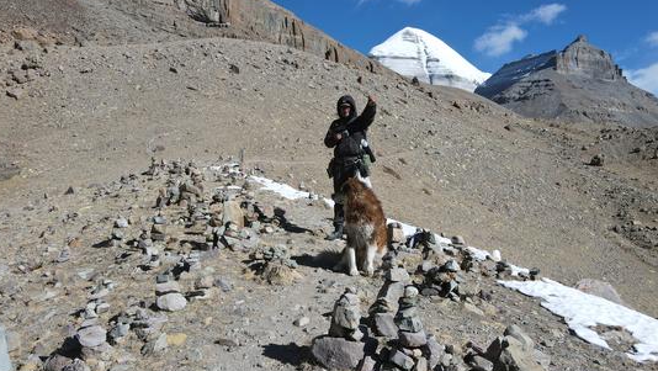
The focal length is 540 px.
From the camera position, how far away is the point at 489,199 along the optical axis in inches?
720

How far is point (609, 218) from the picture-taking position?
19.0m

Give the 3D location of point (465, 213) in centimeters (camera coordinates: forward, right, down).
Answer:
(1637, 411, 86)

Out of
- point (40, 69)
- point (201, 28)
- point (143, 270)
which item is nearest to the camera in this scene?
point (143, 270)

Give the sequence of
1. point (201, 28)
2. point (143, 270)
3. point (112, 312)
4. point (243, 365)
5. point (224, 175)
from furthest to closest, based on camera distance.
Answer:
point (201, 28) > point (224, 175) > point (143, 270) > point (112, 312) > point (243, 365)

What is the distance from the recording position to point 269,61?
78.7 feet

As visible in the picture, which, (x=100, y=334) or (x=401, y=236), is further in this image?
(x=401, y=236)

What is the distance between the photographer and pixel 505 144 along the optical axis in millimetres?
25525

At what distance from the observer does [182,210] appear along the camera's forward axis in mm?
8234

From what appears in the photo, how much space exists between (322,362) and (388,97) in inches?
859

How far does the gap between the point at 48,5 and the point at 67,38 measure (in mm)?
2290

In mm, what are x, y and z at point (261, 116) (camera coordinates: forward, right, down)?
(19167, -2378, -2440)

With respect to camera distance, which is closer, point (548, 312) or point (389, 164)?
point (548, 312)

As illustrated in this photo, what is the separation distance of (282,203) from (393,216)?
5320mm

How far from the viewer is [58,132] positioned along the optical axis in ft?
55.5

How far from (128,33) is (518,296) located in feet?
91.7

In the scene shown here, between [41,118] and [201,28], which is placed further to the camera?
[201,28]

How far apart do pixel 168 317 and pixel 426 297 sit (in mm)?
2859

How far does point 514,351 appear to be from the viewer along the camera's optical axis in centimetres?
381

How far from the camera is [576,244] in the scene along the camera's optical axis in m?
16.7

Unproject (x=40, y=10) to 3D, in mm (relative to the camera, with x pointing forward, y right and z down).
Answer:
(27199, -14530, -8795)

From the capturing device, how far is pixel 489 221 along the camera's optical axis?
16.6m

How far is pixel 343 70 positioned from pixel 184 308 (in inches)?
886
